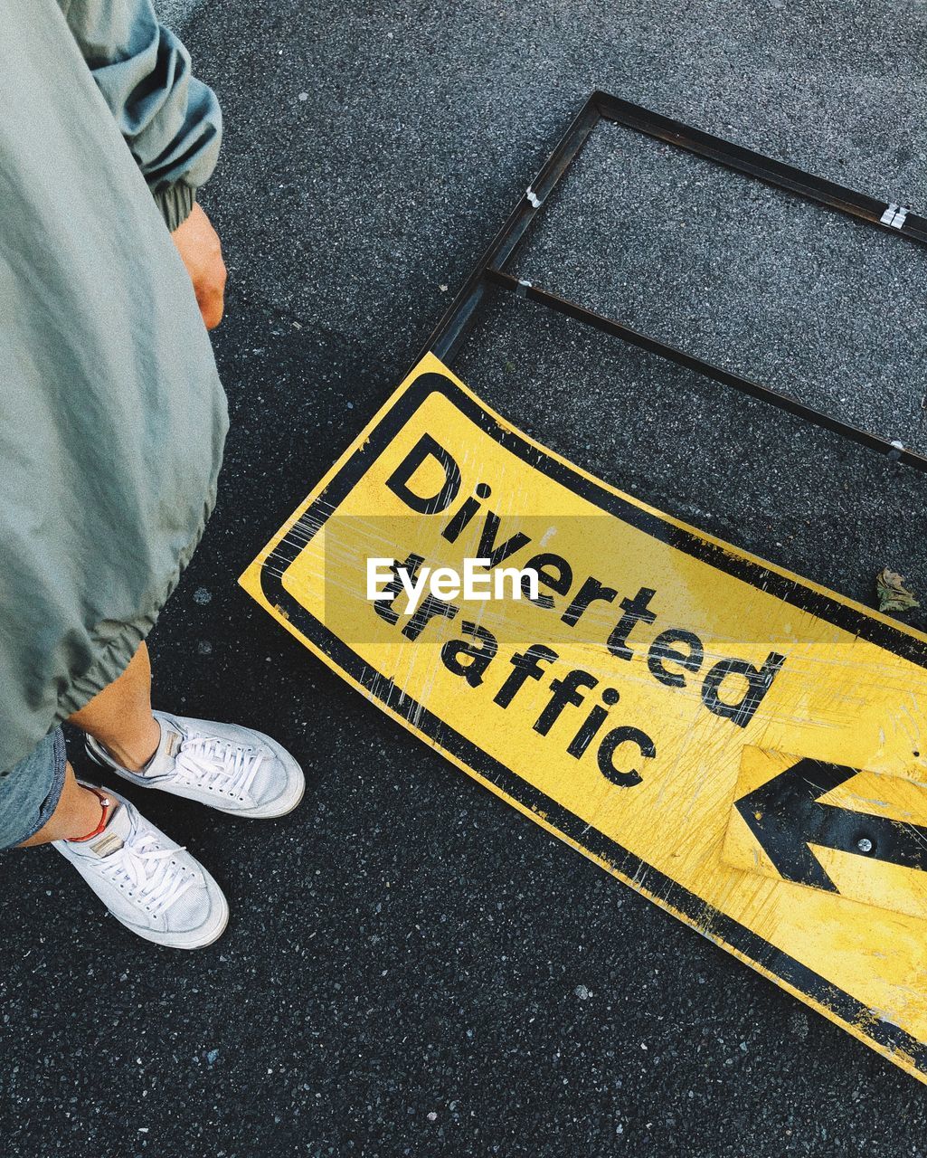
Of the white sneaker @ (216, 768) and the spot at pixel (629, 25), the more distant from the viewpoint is the spot at pixel (629, 25).
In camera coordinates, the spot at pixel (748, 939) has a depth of one hundred fifty centimetres.
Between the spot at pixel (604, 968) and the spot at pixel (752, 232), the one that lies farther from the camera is the spot at pixel (752, 232).
